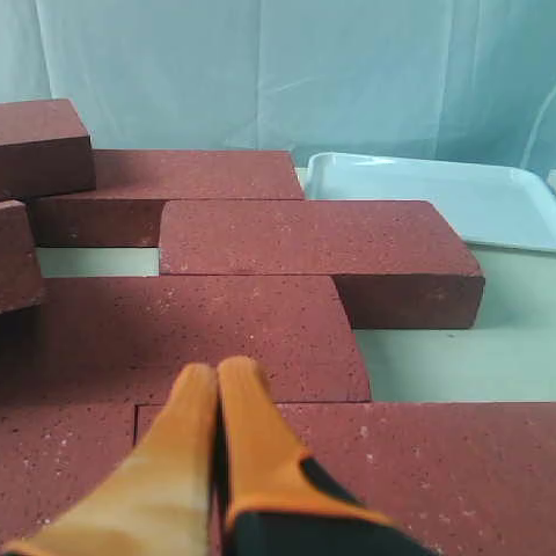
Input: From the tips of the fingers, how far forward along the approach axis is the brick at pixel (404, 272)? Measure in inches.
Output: 10.8in.
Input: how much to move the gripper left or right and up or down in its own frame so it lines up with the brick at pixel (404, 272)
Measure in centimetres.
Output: Right 13.2cm; down 8.3cm.
